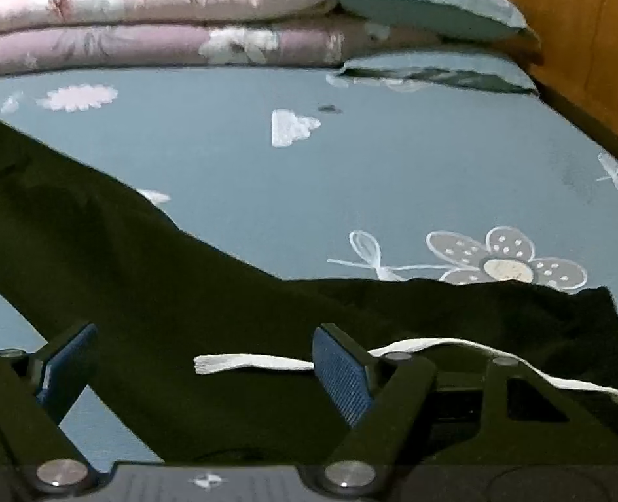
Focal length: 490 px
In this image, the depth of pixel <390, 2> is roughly 85.4 cm.
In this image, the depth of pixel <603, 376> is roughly 27.0 cm.
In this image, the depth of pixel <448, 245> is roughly 44.6 cm.
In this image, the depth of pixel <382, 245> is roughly 44.1 cm.
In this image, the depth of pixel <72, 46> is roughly 90.8 cm.
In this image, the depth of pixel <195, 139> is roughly 61.6 cm.
